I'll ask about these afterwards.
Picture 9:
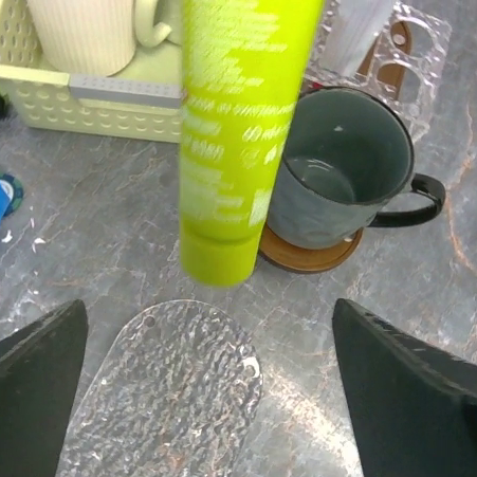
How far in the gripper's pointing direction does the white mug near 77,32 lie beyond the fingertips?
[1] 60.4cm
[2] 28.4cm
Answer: 2
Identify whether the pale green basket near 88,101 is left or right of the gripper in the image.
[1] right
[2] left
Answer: 2
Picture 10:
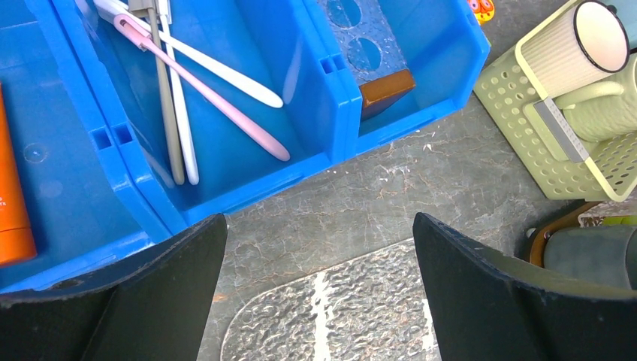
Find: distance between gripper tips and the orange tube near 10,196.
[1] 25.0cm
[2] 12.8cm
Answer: 1
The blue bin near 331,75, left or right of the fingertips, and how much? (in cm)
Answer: 0.9cm right.
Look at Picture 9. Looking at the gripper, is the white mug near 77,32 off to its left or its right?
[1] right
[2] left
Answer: 2
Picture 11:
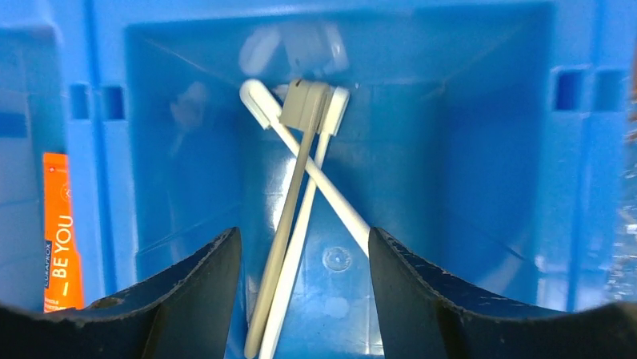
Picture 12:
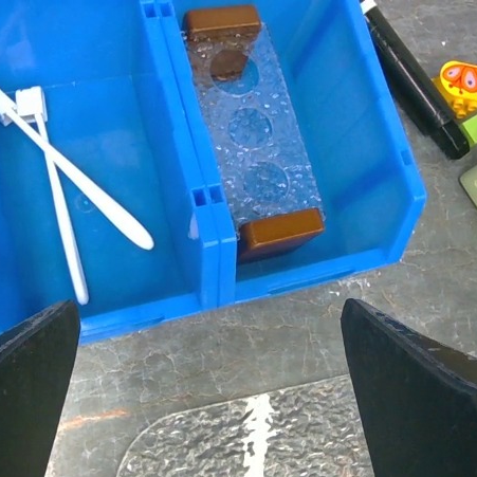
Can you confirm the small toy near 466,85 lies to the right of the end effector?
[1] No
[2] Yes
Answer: 2
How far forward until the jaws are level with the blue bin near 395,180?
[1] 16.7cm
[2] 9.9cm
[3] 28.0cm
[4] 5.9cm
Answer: 1
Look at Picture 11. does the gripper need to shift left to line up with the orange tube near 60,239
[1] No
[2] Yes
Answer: 2
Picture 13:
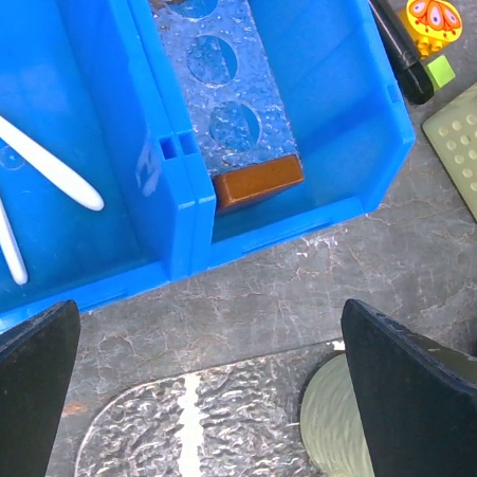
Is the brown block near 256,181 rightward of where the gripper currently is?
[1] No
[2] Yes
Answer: 2
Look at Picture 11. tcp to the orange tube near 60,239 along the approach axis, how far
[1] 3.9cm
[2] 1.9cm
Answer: 1
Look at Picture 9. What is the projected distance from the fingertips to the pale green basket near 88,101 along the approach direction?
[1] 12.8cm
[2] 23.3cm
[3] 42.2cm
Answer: 2
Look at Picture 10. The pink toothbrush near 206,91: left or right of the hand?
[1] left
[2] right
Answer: 1
